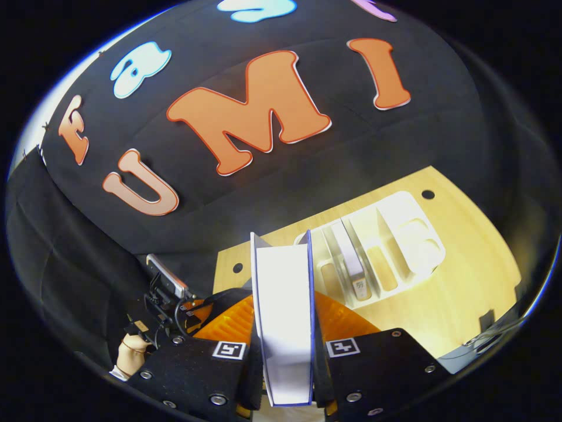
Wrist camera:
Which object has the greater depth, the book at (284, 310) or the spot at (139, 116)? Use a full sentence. Comparing the book at (284, 310) with the spot at (139, 116), the object at greater depth is the spot at (139, 116).
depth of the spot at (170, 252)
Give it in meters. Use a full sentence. The spot at (170, 252) appears at a camera distance of 0.841 m.
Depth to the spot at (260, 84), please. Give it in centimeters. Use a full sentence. The estimated depth of the spot at (260, 84) from the camera is 33.2 cm.
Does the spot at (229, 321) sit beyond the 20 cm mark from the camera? no
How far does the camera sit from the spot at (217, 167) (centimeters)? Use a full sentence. In this image, the depth of the spot at (217, 167) is roughly 50.3 cm.
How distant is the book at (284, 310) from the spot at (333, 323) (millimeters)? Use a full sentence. The distance of the spot at (333, 323) from the book at (284, 310) is about 30 mm.
